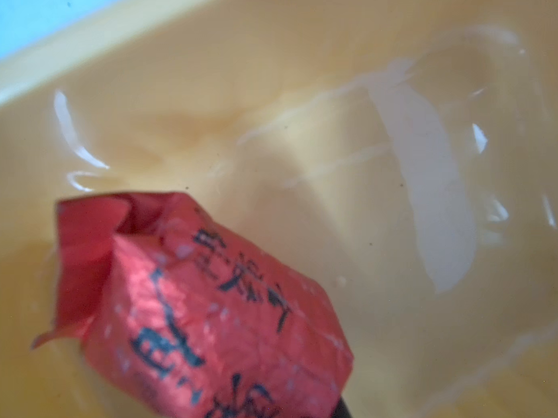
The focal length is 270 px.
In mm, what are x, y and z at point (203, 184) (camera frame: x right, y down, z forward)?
(-29, -9, 104)

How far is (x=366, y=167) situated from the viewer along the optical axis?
11.0 centimetres

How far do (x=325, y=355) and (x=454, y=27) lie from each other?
4.95 inches

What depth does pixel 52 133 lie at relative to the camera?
98mm

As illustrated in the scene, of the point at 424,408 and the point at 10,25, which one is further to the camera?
the point at 424,408

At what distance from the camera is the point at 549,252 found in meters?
0.12

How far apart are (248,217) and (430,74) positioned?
0.09m

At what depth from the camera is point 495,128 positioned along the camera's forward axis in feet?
0.38

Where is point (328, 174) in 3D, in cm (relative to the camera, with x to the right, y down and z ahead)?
(2.0, -1.3, 10.9)

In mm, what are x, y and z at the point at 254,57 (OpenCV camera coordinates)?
(-9, -53, 103)

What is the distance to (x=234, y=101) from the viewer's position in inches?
4.07

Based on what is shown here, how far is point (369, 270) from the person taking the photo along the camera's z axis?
0.11m

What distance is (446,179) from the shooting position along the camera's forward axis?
11.4 centimetres

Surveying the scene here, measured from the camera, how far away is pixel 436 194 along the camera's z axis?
0.11 m

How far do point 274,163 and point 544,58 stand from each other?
121 millimetres

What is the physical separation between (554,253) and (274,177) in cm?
13.1

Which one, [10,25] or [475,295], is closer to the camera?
[10,25]

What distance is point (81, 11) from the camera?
0.10m

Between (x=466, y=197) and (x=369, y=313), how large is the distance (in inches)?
2.44

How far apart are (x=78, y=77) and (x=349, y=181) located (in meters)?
0.11
